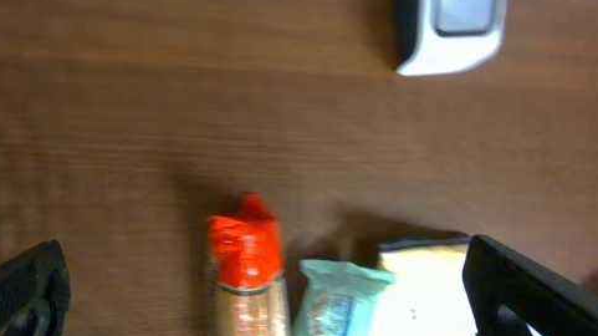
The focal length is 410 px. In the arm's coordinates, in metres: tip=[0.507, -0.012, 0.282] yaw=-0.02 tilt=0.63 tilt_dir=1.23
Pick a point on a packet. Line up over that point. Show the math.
Packet: at (346, 285)
Going straight down, the gripper lands at: (197, 196)
Offset right in the image ≈ 0.132 m
Offset up in the image ≈ -0.078 m
Image right, in the arm's axes = (cos(yaw), sin(yaw)) = (cos(-0.02), sin(-0.02)) = (1.000, -0.020)
Image up, in the arm's axes = (-sin(yaw), cos(yaw)) = (0.020, 1.000)
Move = offset right * image right + offset up * image up = 0.132 * (1.000, -0.020) + (-0.078) * (0.020, 1.000) = (0.130, -0.081) m
Target = tip + move = (0.507, -0.012) + (0.130, -0.081) = (0.637, -0.093) m
Distance to move = sqrt(0.130^2 + (-0.081)^2) = 0.153 m
Lined up to begin with (within 0.02 m)? 0.153 >= 0.02, so no
